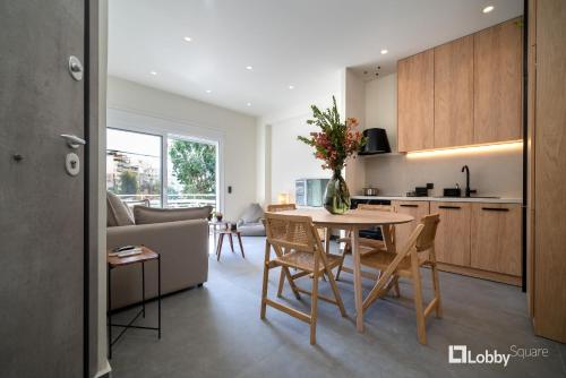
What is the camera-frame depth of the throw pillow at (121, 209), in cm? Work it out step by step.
Edge pixels: (109, 190), (109, 226)
Physical size across the view ≈ 31.8 cm
Size in pixels = 226 − 190 = 36 px
Focal length ≈ 240 px
Distance = focal length × physical size / size in pixels = 240 × 31.8 / 36 = 212.0 cm
